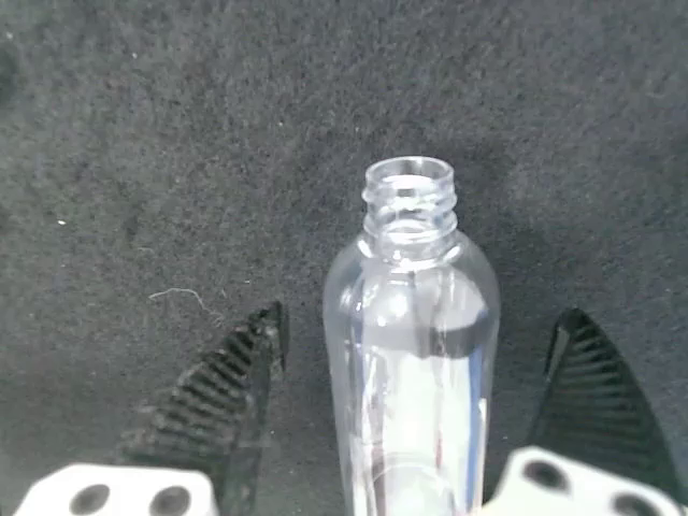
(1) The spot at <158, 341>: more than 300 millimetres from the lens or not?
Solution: no
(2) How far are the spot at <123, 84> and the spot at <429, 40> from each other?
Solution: ~74 millimetres
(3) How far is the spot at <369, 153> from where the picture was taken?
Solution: ~123 millimetres
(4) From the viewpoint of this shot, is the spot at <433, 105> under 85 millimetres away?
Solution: no
